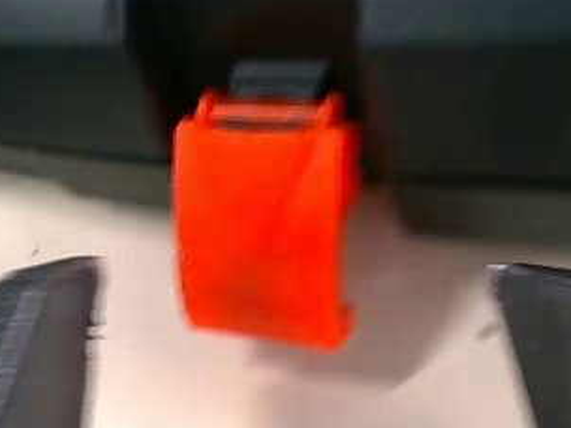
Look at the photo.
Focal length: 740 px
Let me know the depth of the spot at pixel column 483, row 213. In centimetres, please. 13.0 cm
I wonder if the spot at pixel column 562, row 233 is further away from the camera than the spot at pixel column 538, row 320. Yes or no? yes
Camera distance of the spot at pixel column 288, row 425 (centimetres)? 13.1 cm
Distance of the spot at pixel column 538, row 94 from the lens (centimetres)? 10.1 cm
I need the actual distance from the spot at pixel column 74, row 106 to the spot at pixel column 288, row 425, not the on-screen one. In centimetres, please. 6.8 cm
Give me the range from the camera to the spot at pixel column 502, row 231. In centimetres, please. 13.6 cm
the depth at the spot at pixel column 74, row 106 (centimetres)? 13.0 cm
